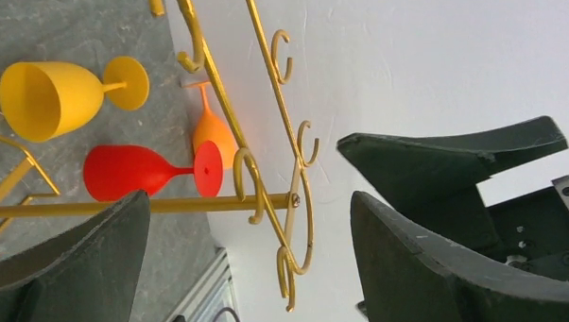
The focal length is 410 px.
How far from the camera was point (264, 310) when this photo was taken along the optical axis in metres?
0.944

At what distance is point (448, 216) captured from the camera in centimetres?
25.2

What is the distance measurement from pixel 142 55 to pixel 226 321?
59.3cm

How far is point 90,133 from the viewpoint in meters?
0.533

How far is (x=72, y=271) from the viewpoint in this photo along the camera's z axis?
0.269ft

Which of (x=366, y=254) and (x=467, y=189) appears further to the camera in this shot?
(x=467, y=189)

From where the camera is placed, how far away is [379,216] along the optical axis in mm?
116

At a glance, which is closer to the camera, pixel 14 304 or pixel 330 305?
pixel 14 304

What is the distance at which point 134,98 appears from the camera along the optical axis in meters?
0.559

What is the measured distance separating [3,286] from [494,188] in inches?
30.33

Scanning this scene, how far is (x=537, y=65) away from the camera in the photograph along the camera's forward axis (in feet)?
2.125

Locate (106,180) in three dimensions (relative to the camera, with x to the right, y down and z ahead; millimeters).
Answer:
(-232, 26, 515)

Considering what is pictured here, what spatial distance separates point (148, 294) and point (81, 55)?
1.243 ft

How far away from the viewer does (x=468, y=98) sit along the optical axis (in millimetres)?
688

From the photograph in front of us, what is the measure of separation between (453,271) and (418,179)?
17.2 cm

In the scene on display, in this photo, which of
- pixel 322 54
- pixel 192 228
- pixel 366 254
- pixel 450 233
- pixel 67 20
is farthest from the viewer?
pixel 192 228

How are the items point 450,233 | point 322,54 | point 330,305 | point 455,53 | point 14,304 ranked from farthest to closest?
1. point 330,305
2. point 322,54
3. point 455,53
4. point 450,233
5. point 14,304

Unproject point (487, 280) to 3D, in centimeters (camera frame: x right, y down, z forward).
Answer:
(3.5, 2.1, 7.3)

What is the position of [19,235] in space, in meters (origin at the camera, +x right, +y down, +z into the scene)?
(-0.291, 0.082, 0.428)

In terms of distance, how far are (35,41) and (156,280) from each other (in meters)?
0.407

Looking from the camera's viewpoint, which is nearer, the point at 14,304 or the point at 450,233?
the point at 14,304

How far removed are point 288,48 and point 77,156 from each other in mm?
406

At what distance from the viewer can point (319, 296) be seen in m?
0.892
